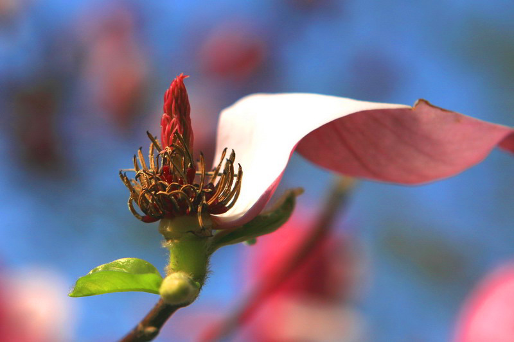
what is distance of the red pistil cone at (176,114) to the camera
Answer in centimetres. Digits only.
14.8
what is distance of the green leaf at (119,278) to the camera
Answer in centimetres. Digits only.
14.1
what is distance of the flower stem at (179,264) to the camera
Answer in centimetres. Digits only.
14.4
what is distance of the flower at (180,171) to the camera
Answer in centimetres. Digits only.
14.9
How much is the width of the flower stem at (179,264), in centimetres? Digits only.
0.7
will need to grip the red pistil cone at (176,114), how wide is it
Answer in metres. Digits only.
0.005
